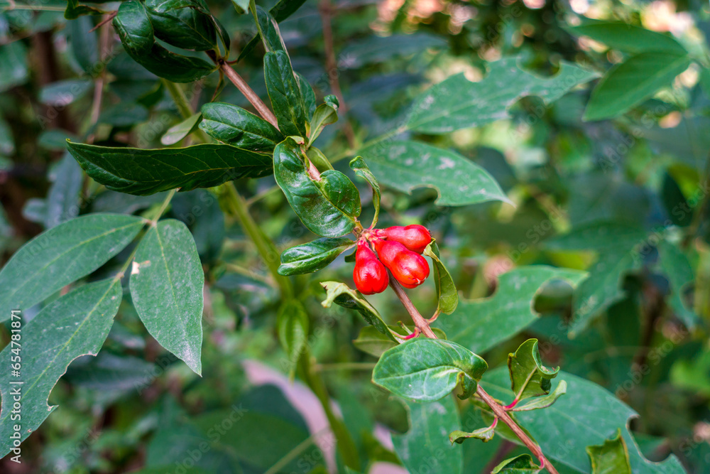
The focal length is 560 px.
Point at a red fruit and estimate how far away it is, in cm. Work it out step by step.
Pixel: (402, 262)
Edge pixels: (373, 239), (424, 280)
Size in the image = √((424 − 373)² + (280 − 239)²) = 65 px
True size ≈ 2.0 cm
Distance = focal length × true size ÷ size in the image = 560 × 2.0 ÷ 65 = 17.2 cm
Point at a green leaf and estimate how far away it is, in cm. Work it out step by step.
Pixel: (167, 166)
Edge pixels: (82, 166), (271, 166)
Size in the image = 271 − 82 = 189 px
True size ≈ 6.3 cm
Distance = focal length × true size ÷ size in the image = 560 × 6.3 ÷ 189 = 18.7 cm
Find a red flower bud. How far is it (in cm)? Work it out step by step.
Pixel: (368, 271)
Edge pixels: (359, 240), (375, 293)
Size in the image = √((375 − 359)² + (293 − 240)²) = 55 px
True size ≈ 1.7 cm
Distance = focal length × true size ÷ size in the image = 560 × 1.7 ÷ 55 = 17.3 cm
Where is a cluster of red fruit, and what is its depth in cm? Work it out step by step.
Pixel: (392, 258)
Edge pixels: (353, 276), (431, 238)
Size in the image = √((431 − 353)² + (276 − 238)²) = 87 px
True size ≈ 2.8 cm
Distance = focal length × true size ÷ size in the image = 560 × 2.8 ÷ 87 = 18.0 cm
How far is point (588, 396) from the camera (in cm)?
26.0
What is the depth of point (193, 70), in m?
0.207
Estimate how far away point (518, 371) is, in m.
0.192
